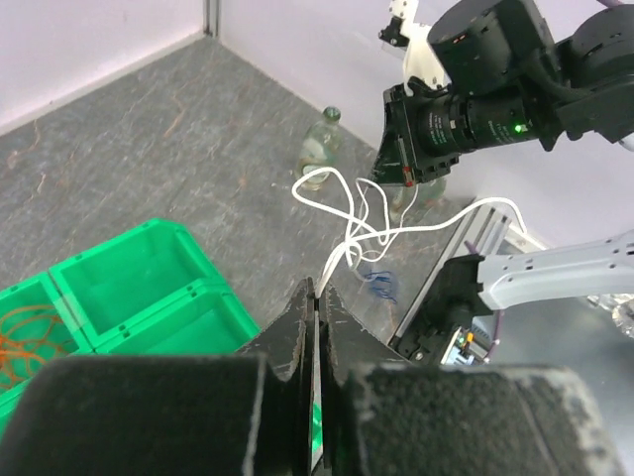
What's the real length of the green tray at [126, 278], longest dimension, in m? That's around 0.178 m.
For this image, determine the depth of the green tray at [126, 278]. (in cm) Its depth is about 56.0 cm.
